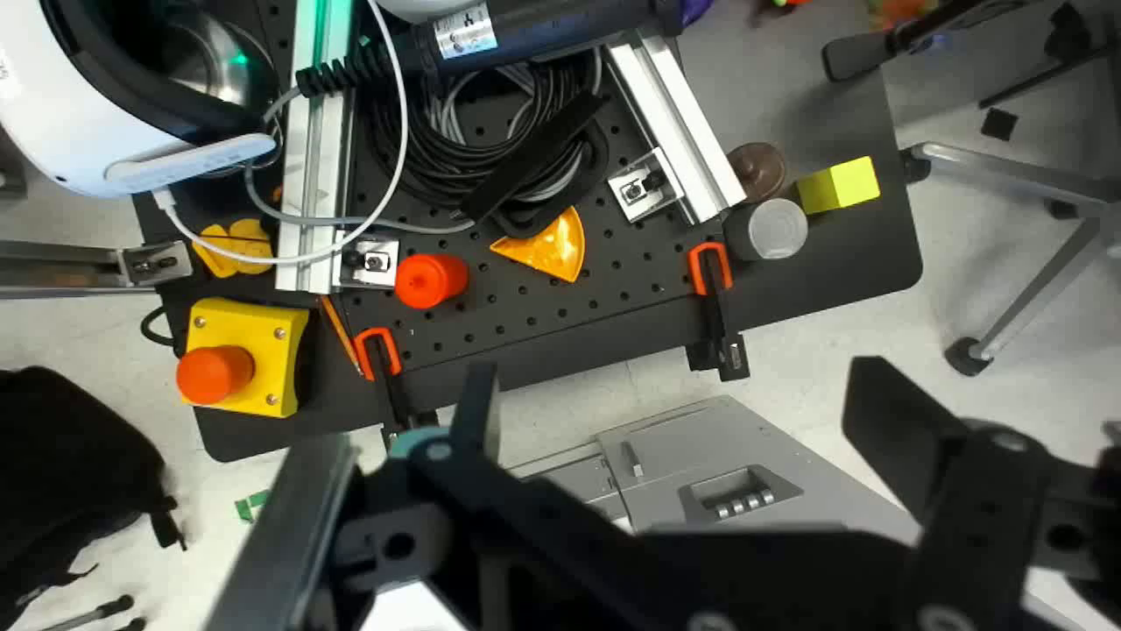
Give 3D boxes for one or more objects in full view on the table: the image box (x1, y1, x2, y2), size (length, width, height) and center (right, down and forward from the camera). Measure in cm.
red plastic cap: [176, 346, 254, 406], [3.4, 3.4, 8.6], [-23.3, 3.6, 45.6] cm
red plastic cap: [395, 254, 469, 309], [4.5, 3.6, 6.3], [-9.3, -2.5, 47.2] cm
orange plastic wedge: [490, 207, 586, 283], [6.8, 5.1, 1.6], [-1.1, -4.6, 50.0] cm

